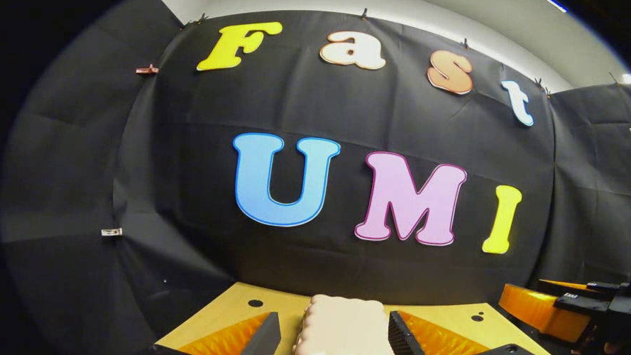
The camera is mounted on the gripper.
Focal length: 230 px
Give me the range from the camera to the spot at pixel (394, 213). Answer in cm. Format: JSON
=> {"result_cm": 71.7}
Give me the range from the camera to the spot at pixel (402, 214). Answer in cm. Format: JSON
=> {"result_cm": 71.3}
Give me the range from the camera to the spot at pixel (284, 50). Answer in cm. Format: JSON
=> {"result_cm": 79.6}
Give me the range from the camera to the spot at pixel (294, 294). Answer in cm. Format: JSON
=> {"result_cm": 77.5}
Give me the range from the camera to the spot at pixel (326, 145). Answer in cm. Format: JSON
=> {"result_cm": 74.0}
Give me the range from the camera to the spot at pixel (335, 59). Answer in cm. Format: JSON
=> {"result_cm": 79.3}
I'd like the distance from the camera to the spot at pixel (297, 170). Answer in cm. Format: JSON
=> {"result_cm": 74.6}
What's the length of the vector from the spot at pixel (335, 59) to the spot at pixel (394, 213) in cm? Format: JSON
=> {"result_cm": 69.6}
